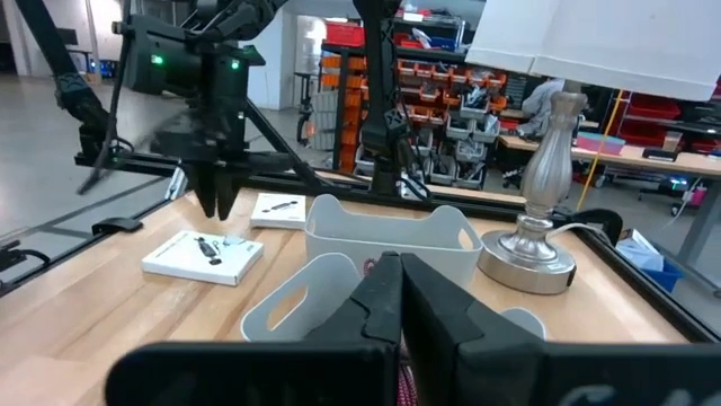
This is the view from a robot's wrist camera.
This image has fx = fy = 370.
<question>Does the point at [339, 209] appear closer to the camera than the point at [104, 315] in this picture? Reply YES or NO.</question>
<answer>NO.</answer>
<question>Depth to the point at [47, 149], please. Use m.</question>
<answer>3.34 m.</answer>
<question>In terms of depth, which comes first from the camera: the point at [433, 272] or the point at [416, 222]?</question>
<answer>The point at [433, 272].</answer>
